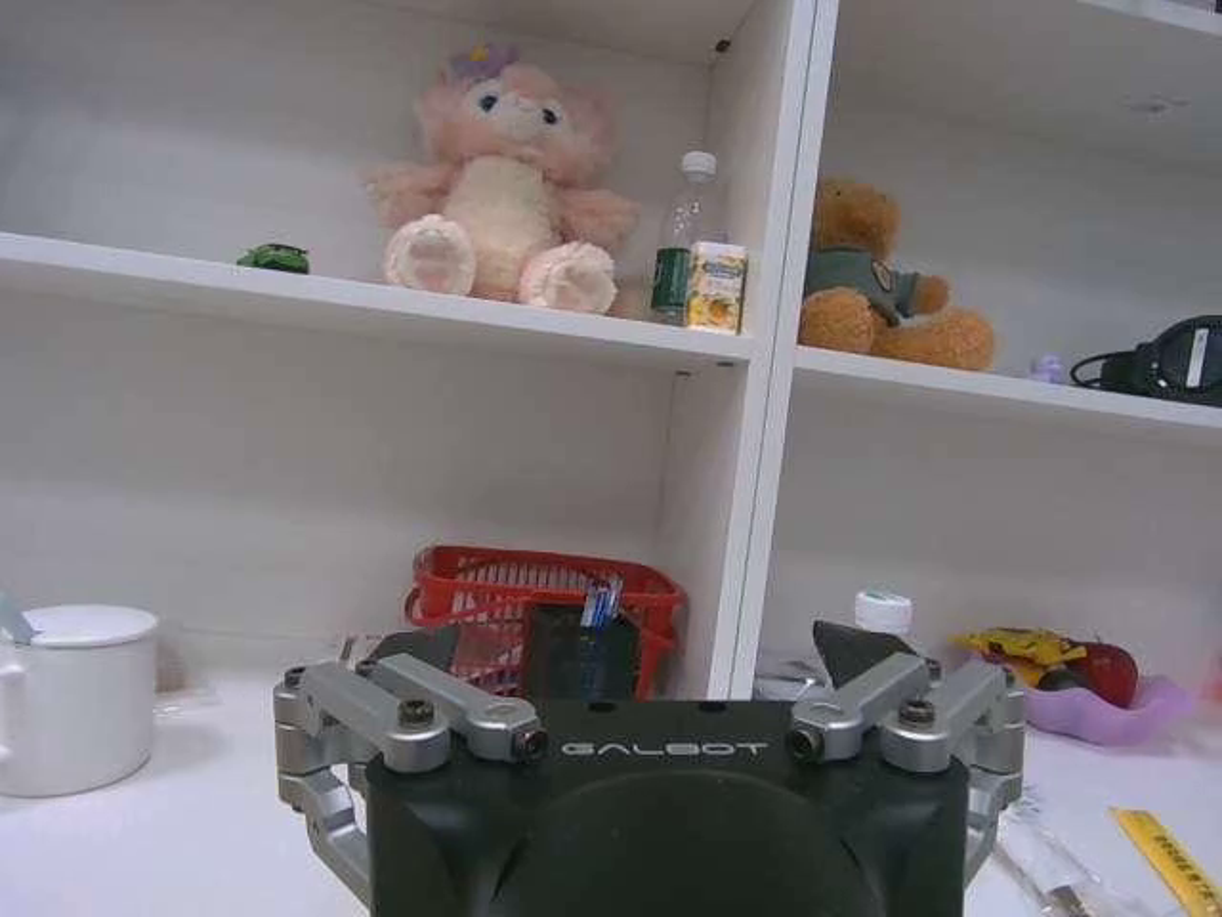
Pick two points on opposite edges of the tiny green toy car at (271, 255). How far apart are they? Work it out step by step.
Physical span ≈ 4.9 cm
Edges: (244, 252), (308, 261)
Span in the image = √((308 − 244)² + (261 − 252)²) = 65 px
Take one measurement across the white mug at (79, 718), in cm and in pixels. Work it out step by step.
Physical span ≈ 11.9 cm
Edges: (79, 606), (79, 793)
Span in the image = 793 − 606 = 187 px
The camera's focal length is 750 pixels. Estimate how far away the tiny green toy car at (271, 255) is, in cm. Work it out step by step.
Depth = focal length × physical span ÷ span in the image = 750 × 4.9 ÷ 65 = 56.5 cm
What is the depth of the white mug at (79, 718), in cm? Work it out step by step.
Depth = focal length × physical span ÷ span in the image = 750 × 11.9 ÷ 187 = 47.7 cm
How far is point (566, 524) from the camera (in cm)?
83.2
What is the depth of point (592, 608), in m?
0.624
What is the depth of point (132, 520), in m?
0.760
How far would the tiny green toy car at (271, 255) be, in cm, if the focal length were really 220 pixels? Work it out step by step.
Depth = focal length × physical span ÷ span in the image = 220 × 4.9 ÷ 65 = 16.6 cm
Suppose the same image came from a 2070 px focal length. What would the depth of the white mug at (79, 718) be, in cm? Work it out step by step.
Depth = focal length × physical span ÷ span in the image = 2070 × 11.9 ÷ 187 = 131.7 cm
